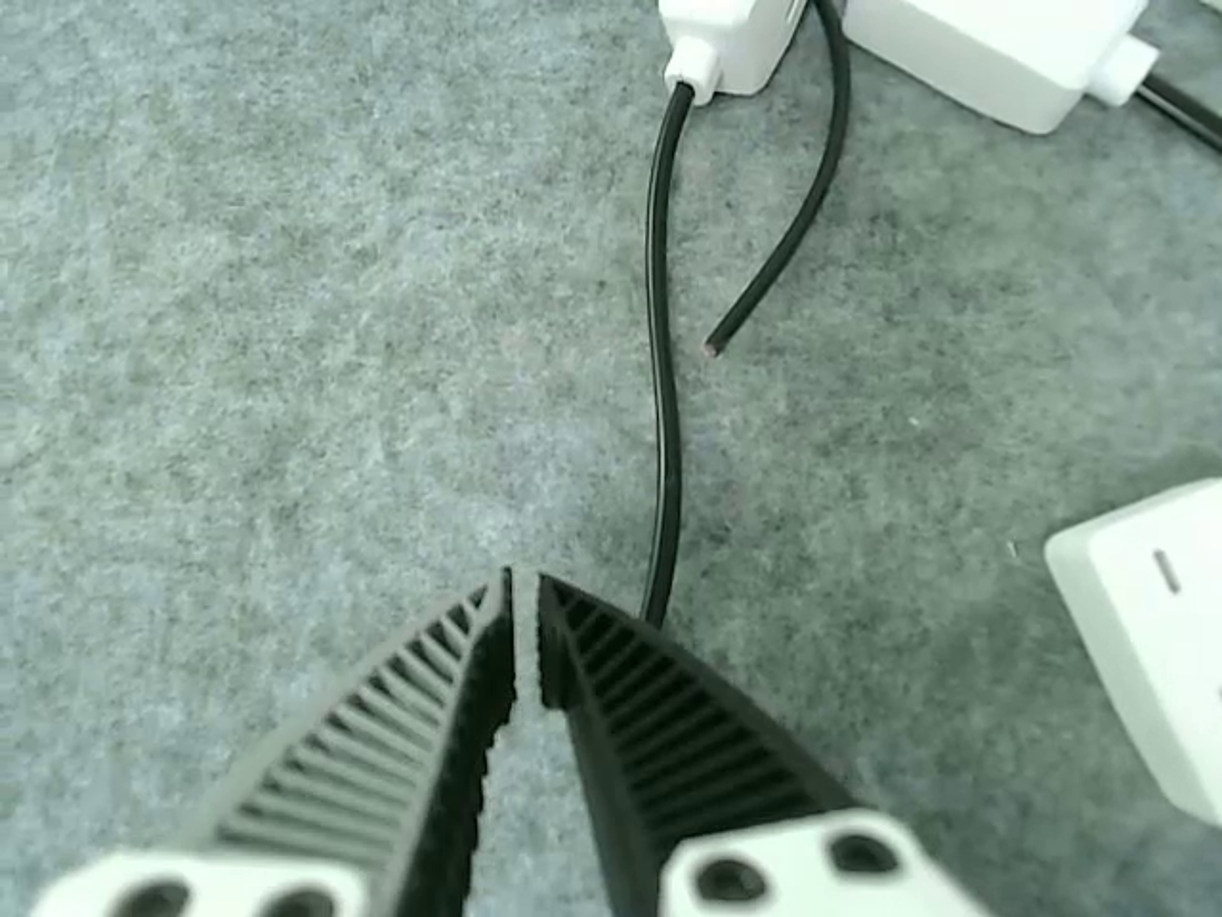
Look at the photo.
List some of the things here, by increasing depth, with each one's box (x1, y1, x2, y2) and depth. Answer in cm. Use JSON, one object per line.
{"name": "white power adapter", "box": [1046, 480, 1222, 827], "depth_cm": 12.6}
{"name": "white power adapter", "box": [844, 0, 1159, 134], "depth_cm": 14.8}
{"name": "black cable", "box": [642, 82, 695, 627], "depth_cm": 14.9}
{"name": "black cable", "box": [1136, 73, 1222, 153], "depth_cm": 15.8}

